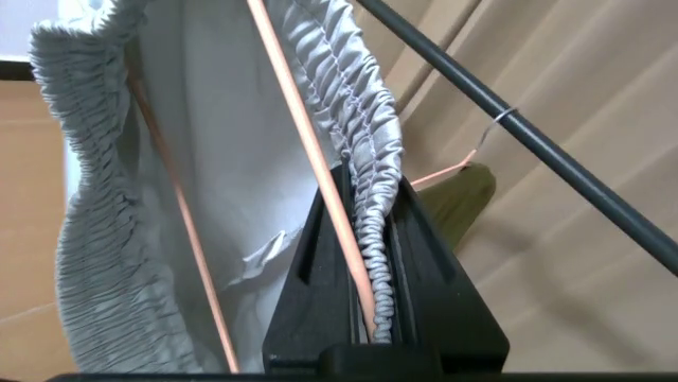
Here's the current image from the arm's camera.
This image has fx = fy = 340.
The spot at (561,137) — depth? 508 millimeters, roughly.
